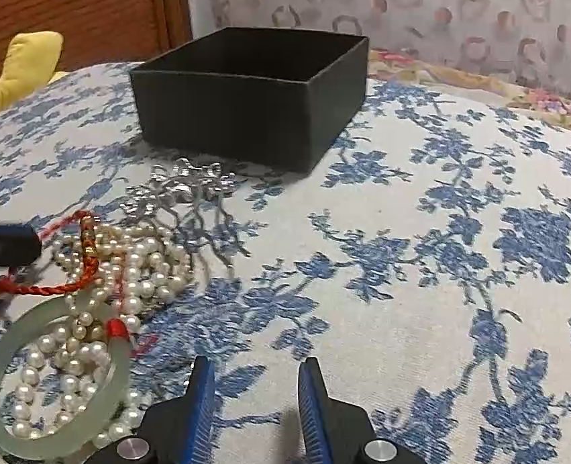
Measured from the camera, the surface at column 488, row 393 is 131 mm away.
The distance between the lens and the surface at column 15, row 432 is 116 mm.
The surface at column 127, row 36 and the surface at column 49, row 178 differ in depth, and the closer of them is the surface at column 49, row 178.
